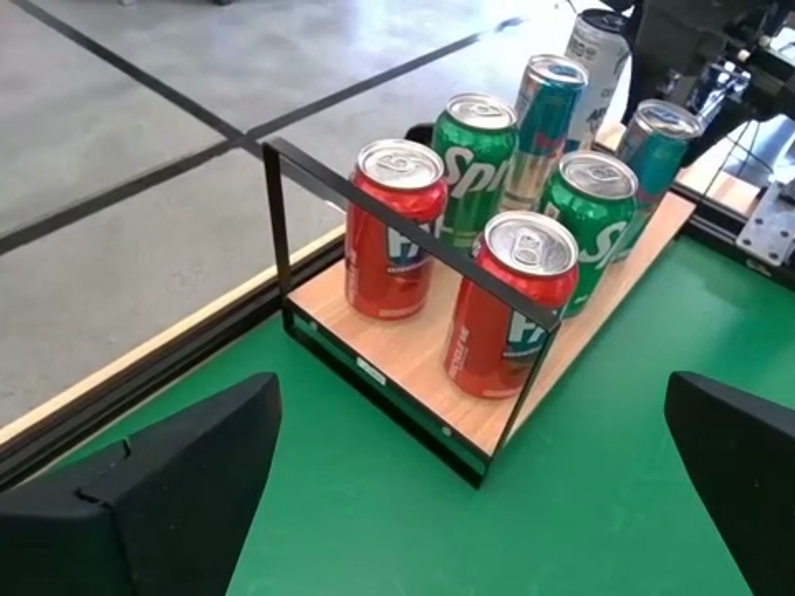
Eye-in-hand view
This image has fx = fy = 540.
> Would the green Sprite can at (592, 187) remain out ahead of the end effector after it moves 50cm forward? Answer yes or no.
no
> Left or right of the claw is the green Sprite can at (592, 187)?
right
